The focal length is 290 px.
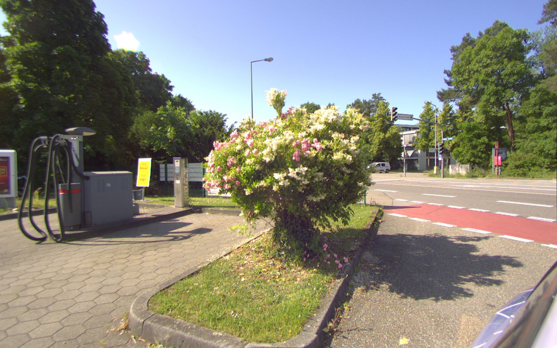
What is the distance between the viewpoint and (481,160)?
101 feet

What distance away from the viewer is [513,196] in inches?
401

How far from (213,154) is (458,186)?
14732 millimetres

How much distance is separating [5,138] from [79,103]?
4600mm

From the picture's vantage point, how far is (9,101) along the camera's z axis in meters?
14.0

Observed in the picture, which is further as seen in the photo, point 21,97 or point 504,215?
point 21,97

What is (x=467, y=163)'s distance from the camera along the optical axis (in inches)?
1216

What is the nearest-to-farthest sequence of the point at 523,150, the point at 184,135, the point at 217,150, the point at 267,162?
the point at 267,162, the point at 217,150, the point at 184,135, the point at 523,150

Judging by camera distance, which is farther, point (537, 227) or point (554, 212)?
point (554, 212)

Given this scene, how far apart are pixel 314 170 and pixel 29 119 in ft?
46.5

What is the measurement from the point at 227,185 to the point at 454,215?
6.56 metres

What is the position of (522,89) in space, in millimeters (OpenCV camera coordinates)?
(26022, -8234, 30277)

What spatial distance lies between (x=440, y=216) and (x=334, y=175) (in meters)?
5.39

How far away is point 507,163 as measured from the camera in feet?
91.6

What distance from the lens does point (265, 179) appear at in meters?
3.35

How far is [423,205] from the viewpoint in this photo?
9045 mm

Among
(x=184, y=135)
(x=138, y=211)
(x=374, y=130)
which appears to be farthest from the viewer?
(x=374, y=130)

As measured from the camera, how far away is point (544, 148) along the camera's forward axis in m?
26.0

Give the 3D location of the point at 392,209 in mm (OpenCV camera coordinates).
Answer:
(3596, 1148, 8793)

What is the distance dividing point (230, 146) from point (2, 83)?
14.7 metres

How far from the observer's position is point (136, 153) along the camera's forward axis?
19000 mm

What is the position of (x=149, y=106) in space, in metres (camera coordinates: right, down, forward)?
(-21.33, -10.53, 49.14)

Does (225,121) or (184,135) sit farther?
(225,121)
